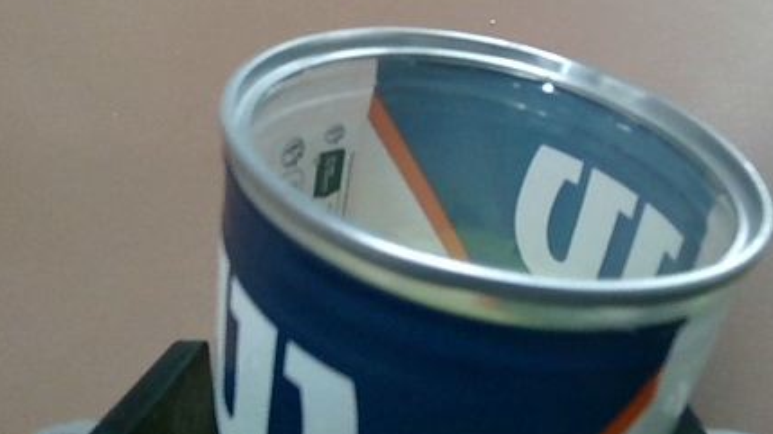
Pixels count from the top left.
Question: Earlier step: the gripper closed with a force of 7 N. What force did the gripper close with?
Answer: 7 N

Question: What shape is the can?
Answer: The can is cylindrical, with a round rim.

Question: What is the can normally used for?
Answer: It is normally used for holding and storing food, drink or other products.

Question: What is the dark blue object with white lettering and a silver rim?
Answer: A can

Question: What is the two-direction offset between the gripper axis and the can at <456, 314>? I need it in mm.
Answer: 10 mm to the right and 43 mm up, then it's aligned.

